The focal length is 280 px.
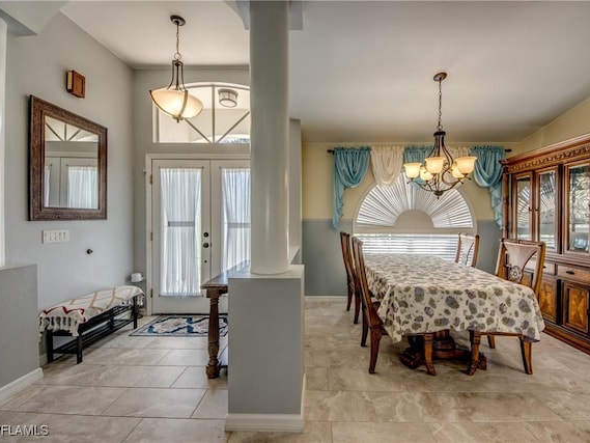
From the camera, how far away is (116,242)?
3547 millimetres

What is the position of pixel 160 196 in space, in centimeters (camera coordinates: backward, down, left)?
(-380, -32, 174)

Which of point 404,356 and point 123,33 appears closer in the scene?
point 404,356

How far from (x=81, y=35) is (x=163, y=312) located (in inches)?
127

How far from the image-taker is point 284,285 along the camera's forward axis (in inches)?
65.8

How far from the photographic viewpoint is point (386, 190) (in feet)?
14.3

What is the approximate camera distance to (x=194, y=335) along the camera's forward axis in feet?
10.2

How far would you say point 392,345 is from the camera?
277 cm

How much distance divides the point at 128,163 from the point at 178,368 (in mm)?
2637

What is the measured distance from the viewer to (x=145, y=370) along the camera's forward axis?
2.41 metres

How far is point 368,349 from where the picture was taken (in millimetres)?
2701

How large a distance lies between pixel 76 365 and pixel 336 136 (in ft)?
12.7

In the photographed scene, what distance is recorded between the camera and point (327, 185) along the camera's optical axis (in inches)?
174

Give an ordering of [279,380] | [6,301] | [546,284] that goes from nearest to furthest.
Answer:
[279,380] → [6,301] → [546,284]

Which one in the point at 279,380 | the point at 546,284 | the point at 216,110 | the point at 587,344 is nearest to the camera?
the point at 279,380

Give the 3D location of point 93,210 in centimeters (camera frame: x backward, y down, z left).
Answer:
(-319, -12, 217)

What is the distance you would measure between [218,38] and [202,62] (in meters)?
0.60

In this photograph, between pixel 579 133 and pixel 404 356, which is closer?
pixel 404 356

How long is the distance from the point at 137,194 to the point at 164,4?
219 cm

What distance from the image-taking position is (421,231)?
4283 mm

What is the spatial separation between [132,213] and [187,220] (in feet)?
2.36

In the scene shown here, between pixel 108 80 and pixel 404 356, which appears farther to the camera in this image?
pixel 108 80

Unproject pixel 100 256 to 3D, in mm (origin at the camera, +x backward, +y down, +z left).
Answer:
(-3292, 394, 2167)
